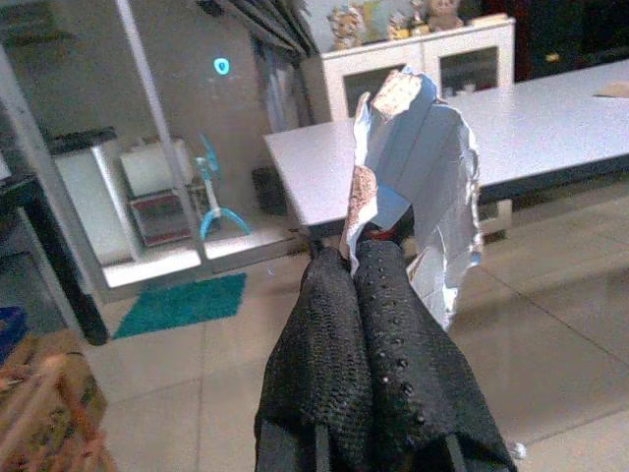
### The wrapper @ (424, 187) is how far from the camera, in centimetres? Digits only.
13.7

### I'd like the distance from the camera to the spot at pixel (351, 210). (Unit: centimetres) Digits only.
9.0

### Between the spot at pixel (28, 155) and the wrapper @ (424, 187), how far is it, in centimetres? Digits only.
157.1

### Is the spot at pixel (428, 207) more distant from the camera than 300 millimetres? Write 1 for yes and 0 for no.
0

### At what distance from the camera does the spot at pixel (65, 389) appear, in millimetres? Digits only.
711

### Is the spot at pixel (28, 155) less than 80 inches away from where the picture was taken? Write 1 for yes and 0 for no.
1

